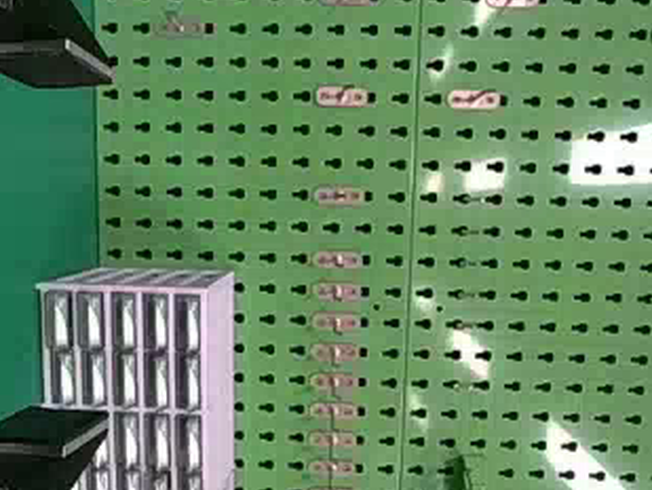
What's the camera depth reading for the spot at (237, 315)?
760 millimeters
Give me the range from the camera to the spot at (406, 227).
712 millimeters
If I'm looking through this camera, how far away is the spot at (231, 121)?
703 millimeters
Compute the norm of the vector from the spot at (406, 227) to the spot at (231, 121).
317 millimeters
